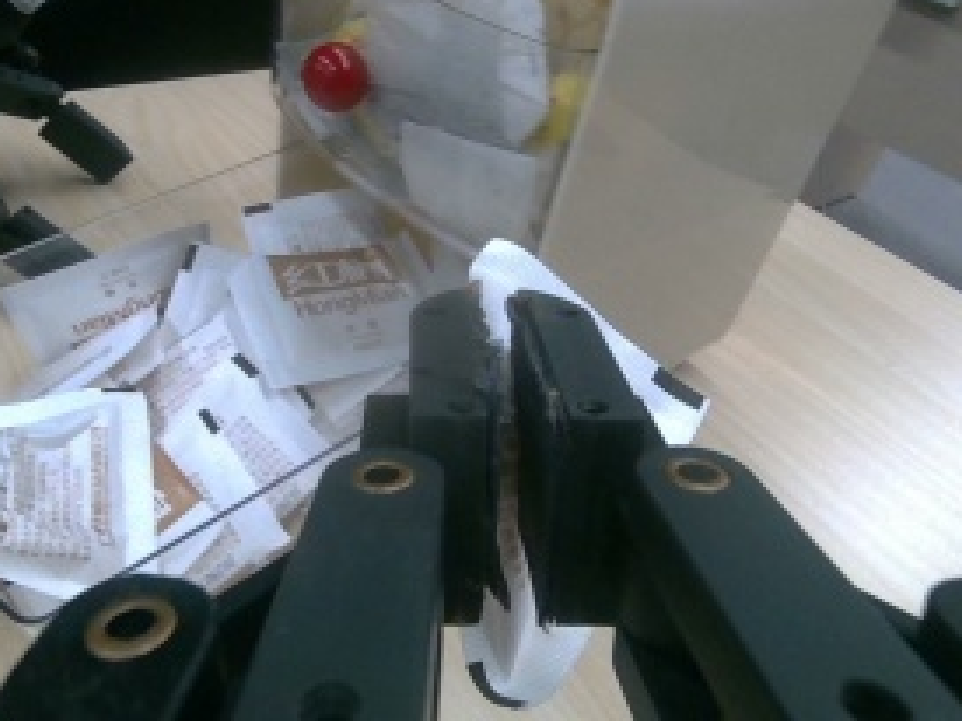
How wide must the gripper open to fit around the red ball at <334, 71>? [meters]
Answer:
0.017 meters
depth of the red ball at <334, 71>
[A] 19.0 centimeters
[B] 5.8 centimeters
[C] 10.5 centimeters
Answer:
[A] 19.0 centimeters
